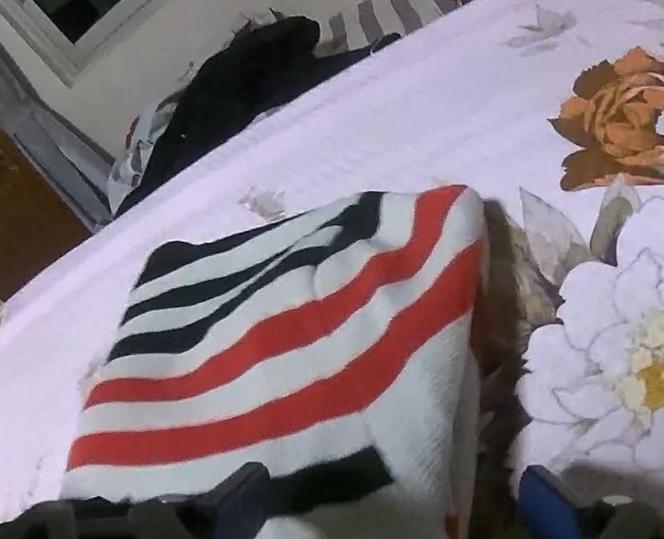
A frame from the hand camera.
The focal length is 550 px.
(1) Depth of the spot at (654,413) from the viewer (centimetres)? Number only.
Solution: 15.2
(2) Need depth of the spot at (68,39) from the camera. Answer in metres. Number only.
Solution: 1.776
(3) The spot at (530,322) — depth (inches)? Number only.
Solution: 8.1
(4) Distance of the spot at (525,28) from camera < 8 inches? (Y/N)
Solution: N
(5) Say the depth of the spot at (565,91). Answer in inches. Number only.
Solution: 11.0
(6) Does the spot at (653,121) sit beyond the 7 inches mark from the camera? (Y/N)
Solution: Y
